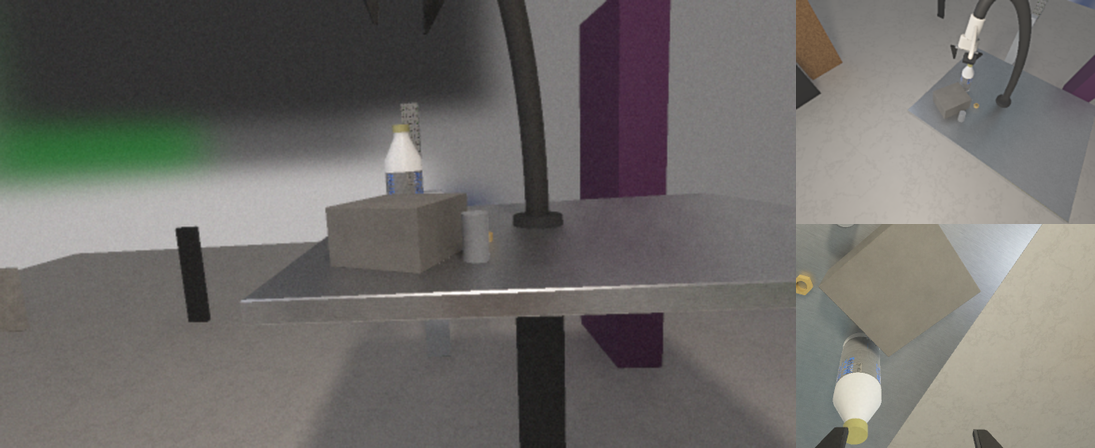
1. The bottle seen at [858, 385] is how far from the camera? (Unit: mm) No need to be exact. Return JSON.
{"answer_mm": 327}
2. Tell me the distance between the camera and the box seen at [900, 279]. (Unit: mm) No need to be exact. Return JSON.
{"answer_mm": 335}
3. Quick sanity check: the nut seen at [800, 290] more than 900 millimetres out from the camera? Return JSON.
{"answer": false}
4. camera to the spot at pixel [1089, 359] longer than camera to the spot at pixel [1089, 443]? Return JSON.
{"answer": false}
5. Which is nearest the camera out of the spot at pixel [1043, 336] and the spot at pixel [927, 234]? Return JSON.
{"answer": "spot at pixel [927, 234]"}
